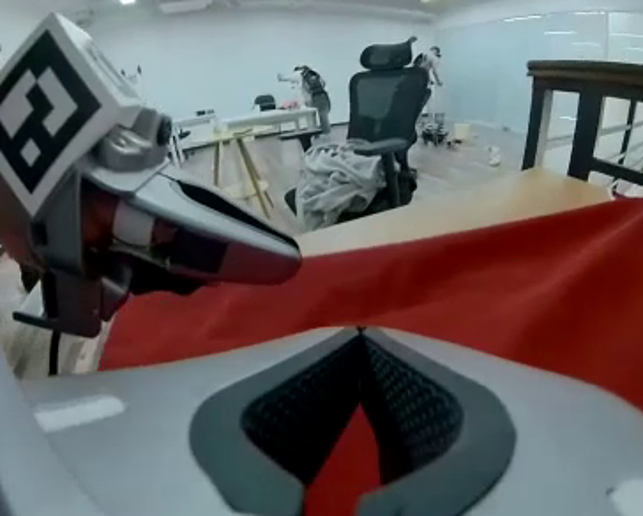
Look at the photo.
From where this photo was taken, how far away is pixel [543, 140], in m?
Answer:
0.54 m
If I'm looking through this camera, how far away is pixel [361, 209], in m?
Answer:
0.99 m
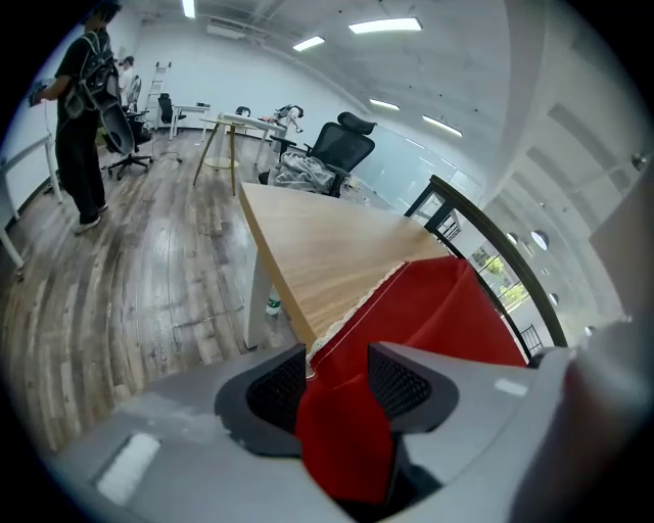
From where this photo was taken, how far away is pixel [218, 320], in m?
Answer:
0.66 m
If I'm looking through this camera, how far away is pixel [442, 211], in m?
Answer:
0.70 m
